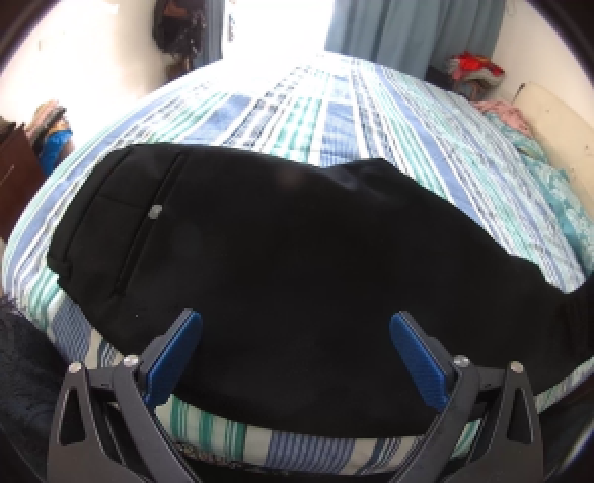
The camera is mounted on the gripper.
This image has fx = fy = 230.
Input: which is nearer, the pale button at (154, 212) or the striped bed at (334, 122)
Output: the pale button
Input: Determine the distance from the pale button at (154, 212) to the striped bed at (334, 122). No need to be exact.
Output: 34 centimeters
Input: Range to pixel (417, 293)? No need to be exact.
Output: 16 centimeters
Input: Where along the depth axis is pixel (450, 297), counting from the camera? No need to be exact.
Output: 16 centimeters
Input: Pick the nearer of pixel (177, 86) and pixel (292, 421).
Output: pixel (292, 421)
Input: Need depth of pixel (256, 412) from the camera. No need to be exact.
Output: 10 centimeters
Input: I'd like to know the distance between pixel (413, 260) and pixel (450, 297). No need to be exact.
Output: 5 centimeters
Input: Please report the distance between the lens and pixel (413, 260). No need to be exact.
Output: 17 centimeters
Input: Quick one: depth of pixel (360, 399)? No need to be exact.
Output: 11 centimeters
